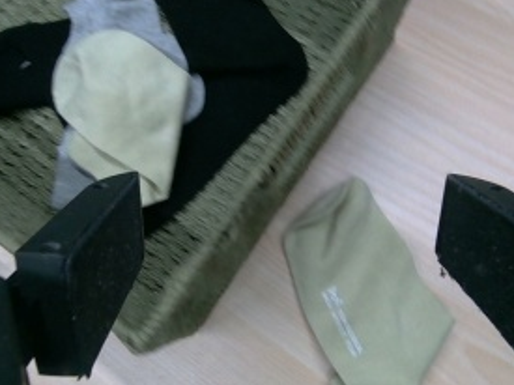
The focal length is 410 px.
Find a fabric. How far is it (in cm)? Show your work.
Location: (378, 318)
Endpoints: (314, 330), (413, 266)
Size in the image = √((413 − 314)² + (330 − 266)²) = 118 px
Actual size ≈ 7.6 cm
Depth = focal length × actual size ÷ size in the image = 410 × 7.6 ÷ 118 = 26.4 cm
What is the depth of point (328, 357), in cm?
24.9
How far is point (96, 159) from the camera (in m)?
0.259
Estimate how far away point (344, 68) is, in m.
0.192
